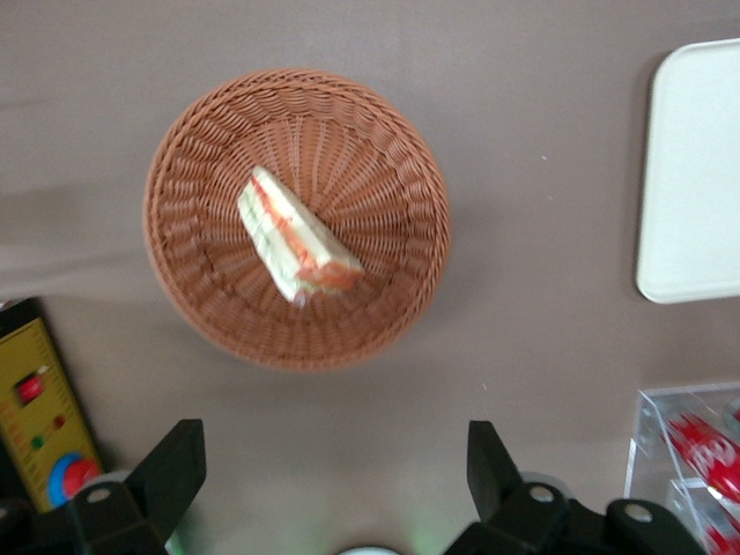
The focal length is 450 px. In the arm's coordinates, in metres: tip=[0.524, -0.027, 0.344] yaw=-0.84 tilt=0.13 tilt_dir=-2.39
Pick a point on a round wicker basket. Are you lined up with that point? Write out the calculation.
Round wicker basket: pixel (198, 172)
Spot straight below the gripper: (358, 243)
Gap right in the image ≈ -0.158 m
Gap up in the image ≈ 0.076 m
Image right, in the arm's axes = (cos(yaw), sin(yaw)) = (cos(-0.84), sin(-0.84)) = (0.667, -0.745)
Image up, in the arm's axes = (-sin(yaw), cos(yaw)) = (0.745, 0.667)
Move = gap right × image right + gap up × image up = -0.158 × (0.667, -0.745) + 0.076 × (0.745, 0.667) = (-0.049, 0.168) m
New position = tip + move = (0.524, -0.027) + (-0.049, 0.168) = (0.475, 0.141) m
Distance to move = √((-0.049)² + 0.168²) = 0.175 m
Lined up (within 0.02 m)? 0.175 ≥ 0.02, so no
